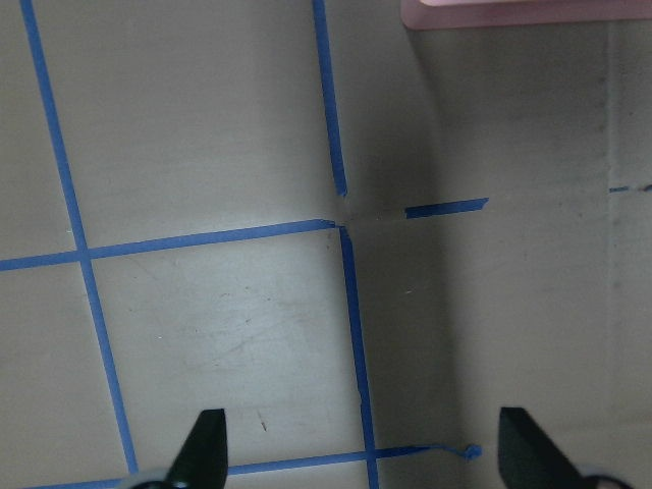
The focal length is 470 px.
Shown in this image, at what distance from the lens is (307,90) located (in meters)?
0.404

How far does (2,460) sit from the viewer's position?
1.572 feet

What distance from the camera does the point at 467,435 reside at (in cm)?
47.4

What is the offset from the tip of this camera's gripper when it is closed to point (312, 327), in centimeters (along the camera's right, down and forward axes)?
(-2.8, 2.0, 28.9)

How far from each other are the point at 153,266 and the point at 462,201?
0.288 m

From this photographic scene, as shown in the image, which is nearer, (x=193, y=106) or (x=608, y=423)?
(x=193, y=106)

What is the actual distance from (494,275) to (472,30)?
0.216 m

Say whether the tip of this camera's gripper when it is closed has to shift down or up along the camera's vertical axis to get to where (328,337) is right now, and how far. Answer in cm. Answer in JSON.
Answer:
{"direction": "down", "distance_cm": 3.0}

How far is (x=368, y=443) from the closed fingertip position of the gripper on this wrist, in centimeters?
34.7

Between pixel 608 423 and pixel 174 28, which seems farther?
pixel 608 423

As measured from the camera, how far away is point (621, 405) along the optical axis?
468mm

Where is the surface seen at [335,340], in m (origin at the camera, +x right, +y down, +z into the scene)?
(0.007, 0.090, 0.453)

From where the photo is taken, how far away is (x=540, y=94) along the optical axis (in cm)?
40.5

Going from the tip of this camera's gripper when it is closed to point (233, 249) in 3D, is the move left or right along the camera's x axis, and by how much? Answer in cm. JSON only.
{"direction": "left", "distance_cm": 9.9}

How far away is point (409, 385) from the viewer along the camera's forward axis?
18.22 inches

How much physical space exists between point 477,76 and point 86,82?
0.333 metres

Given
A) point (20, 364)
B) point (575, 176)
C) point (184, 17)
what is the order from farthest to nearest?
point (20, 364) → point (575, 176) → point (184, 17)

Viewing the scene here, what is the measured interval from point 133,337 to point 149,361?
2.7 centimetres

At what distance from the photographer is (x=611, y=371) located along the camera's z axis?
0.460 metres

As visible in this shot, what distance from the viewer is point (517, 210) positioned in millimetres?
427

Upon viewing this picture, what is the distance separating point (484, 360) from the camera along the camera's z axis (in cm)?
45.7

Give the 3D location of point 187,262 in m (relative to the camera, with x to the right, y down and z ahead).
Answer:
(-0.130, 0.015, 0.436)

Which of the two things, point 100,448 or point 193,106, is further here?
point 100,448

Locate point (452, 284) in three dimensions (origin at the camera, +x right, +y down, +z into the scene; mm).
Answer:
(116, 36, 441)

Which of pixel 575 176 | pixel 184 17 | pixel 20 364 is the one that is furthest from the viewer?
pixel 20 364

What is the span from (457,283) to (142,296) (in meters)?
0.296

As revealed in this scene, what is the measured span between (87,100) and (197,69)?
0.099 metres
